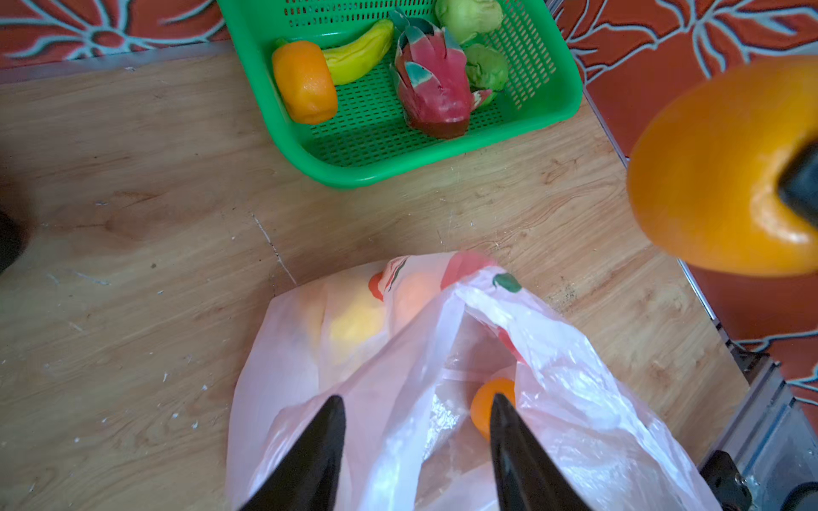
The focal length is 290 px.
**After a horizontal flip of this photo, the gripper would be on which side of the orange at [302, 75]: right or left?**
Left

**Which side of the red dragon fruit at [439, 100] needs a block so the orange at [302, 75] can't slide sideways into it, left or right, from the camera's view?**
Left

